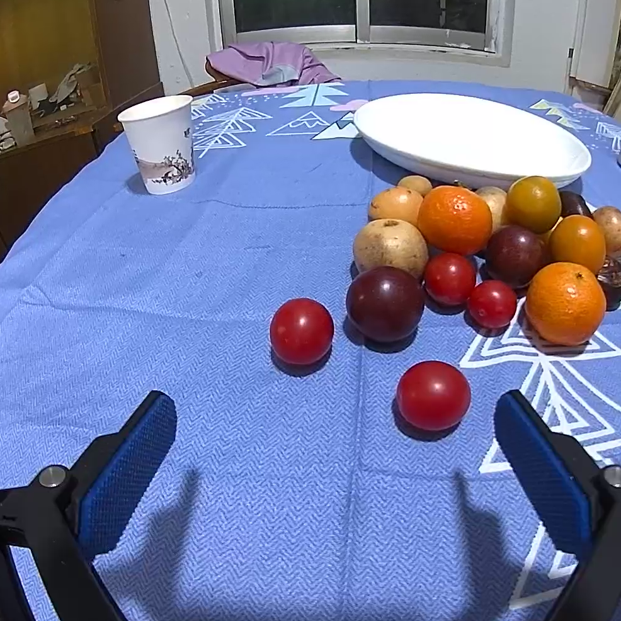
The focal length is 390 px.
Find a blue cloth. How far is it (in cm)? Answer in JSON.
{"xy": [300, 544], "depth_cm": 12.3}
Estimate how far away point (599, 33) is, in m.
1.05
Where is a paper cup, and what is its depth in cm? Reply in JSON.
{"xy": [156, 126], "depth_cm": 29.3}
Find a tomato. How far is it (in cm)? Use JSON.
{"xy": [300, 325], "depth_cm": 17.7}
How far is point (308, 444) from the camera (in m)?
0.16
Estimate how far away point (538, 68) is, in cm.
123.9
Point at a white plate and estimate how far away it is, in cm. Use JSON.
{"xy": [450, 138], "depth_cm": 40.7}
